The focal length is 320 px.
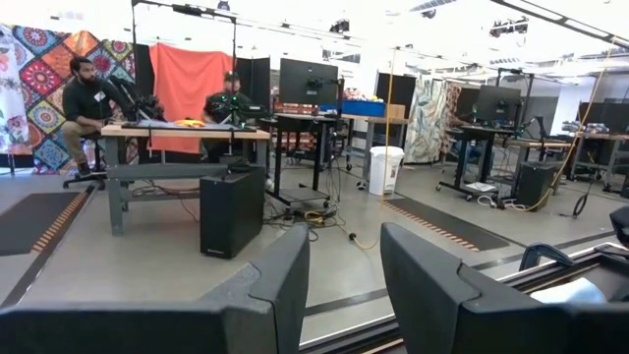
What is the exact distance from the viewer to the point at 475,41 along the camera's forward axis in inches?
184.04

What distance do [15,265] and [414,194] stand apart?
3506 mm

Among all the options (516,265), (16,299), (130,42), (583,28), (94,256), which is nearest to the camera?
(16,299)

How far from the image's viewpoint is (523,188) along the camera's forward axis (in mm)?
3535

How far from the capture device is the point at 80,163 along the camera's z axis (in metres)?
3.091

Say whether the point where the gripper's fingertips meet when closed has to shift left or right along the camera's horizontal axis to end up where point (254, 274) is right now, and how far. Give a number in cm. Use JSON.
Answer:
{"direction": "left", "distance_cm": 2.4}

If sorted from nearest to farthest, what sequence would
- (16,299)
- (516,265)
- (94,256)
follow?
(16,299), (94,256), (516,265)

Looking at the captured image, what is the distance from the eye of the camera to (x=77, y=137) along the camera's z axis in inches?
116.25

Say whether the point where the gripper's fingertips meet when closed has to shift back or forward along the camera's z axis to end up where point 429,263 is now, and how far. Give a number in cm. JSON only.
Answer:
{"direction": "back", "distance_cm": 3.6}

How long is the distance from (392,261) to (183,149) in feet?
8.824

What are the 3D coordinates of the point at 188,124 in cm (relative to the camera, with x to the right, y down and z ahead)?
(-90.8, -39.1, 223.5)

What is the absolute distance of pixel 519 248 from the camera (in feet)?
8.319

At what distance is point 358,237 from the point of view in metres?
2.508

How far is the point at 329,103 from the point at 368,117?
0.524m

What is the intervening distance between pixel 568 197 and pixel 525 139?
4.061ft

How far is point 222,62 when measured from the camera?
11.377 ft

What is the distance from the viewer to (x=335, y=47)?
15.060ft

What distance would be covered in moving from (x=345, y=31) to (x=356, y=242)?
3.351 metres

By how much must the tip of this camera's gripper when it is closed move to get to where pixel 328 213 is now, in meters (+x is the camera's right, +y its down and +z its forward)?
(0.095, 0.289, 2.795)

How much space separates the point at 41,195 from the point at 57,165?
610 mm

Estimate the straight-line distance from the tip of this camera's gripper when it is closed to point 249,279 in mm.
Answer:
49

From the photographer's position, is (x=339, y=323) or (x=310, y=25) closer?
(x=339, y=323)

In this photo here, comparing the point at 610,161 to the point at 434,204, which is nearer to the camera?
the point at 434,204

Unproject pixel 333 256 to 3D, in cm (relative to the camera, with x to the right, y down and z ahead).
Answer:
(11.3, 52.3, 218.8)

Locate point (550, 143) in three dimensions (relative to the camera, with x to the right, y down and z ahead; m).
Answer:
(2.580, -0.408, 3.481)

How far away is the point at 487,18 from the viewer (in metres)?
4.537

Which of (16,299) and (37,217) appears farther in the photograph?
(37,217)
